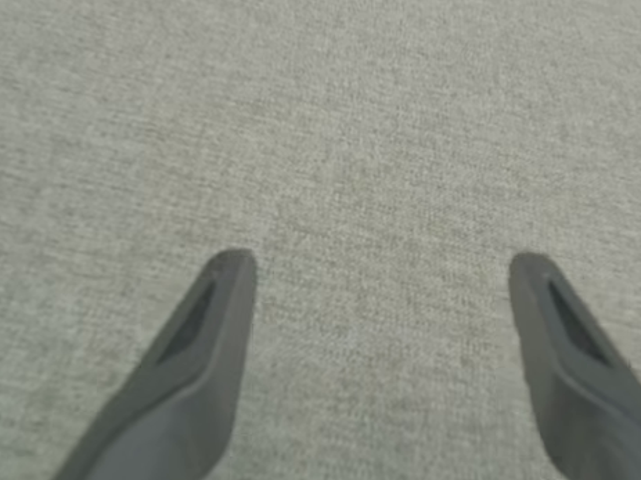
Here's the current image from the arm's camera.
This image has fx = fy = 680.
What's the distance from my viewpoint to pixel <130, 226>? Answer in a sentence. Pixel <130, 226> is at a depth of 14.7 cm.
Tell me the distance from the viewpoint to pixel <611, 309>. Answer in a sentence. The camera sees pixel <611, 309> at a depth of 15.5 cm.
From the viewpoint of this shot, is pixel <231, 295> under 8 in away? yes
